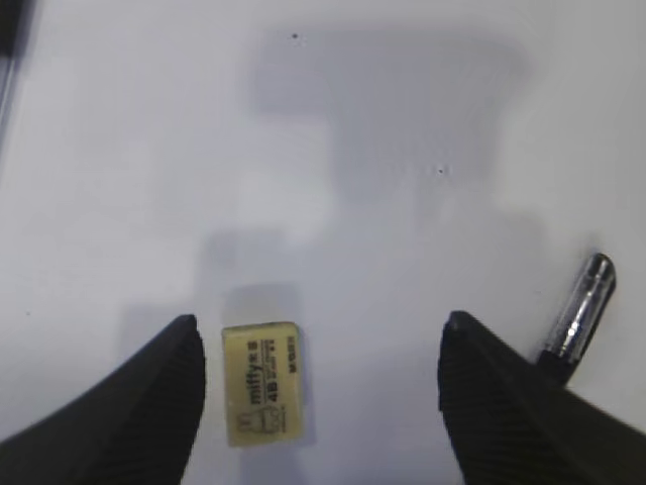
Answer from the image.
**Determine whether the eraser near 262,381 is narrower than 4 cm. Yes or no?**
Yes.

